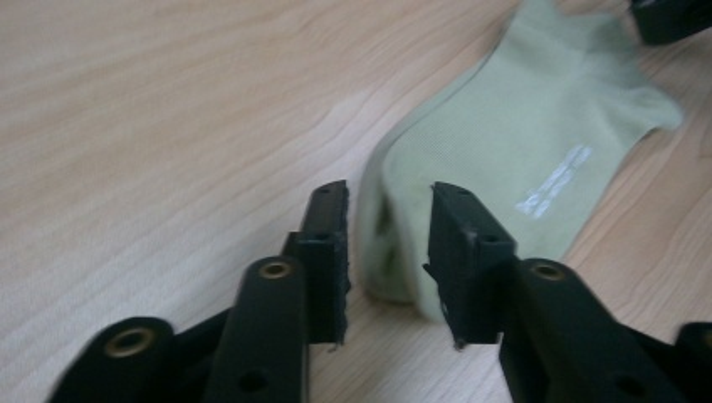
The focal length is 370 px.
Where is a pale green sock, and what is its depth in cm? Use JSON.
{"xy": [524, 133], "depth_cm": 17.0}
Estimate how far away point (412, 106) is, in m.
0.17
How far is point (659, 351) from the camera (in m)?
0.06
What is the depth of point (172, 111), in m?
0.16
